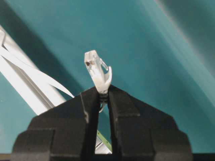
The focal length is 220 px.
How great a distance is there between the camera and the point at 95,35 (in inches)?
10.27

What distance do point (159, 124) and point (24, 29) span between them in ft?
0.73

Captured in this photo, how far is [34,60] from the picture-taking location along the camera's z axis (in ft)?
0.82

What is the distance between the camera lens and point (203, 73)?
0.26 m

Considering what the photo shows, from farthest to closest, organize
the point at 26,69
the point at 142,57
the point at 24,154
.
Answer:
1. the point at 142,57
2. the point at 26,69
3. the point at 24,154

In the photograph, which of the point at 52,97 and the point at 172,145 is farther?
the point at 52,97

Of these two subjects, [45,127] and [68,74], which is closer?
[45,127]

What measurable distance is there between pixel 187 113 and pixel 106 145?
0.327 ft

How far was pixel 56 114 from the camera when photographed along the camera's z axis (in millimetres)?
89

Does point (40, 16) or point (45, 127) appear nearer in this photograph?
point (45, 127)

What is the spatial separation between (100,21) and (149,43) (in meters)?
0.07

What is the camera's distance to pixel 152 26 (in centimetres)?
26.8

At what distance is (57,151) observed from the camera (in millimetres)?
69

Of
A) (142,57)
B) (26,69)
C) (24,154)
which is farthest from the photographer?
(142,57)

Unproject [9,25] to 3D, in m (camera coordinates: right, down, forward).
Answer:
(-0.113, -0.069, 0.257)

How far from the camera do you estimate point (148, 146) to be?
7.3cm

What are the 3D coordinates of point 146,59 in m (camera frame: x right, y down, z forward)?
(0.048, -0.029, 0.258)

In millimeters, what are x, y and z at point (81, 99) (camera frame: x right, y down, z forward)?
(-12, 8, 108)

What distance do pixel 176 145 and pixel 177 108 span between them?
0.598 feet

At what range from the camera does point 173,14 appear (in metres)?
0.27

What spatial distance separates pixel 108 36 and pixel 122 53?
1.08 inches

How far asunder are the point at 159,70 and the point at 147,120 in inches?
7.00

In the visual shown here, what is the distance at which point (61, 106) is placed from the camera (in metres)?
0.10
